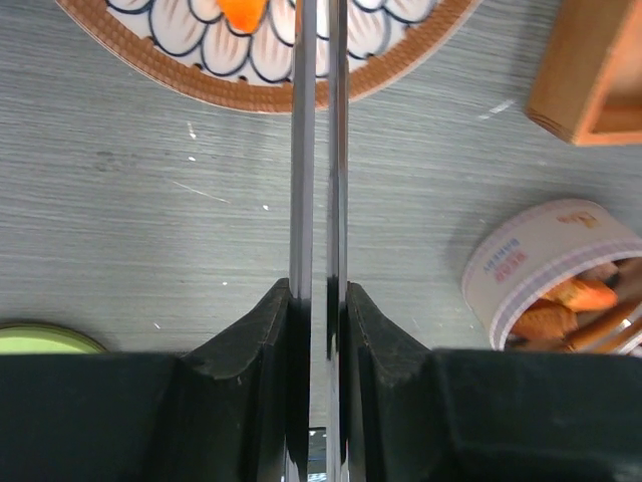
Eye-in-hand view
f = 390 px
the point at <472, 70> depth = 9.1 inches
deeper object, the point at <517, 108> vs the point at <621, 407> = the point at <517, 108>
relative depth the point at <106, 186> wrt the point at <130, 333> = -3.0 inches
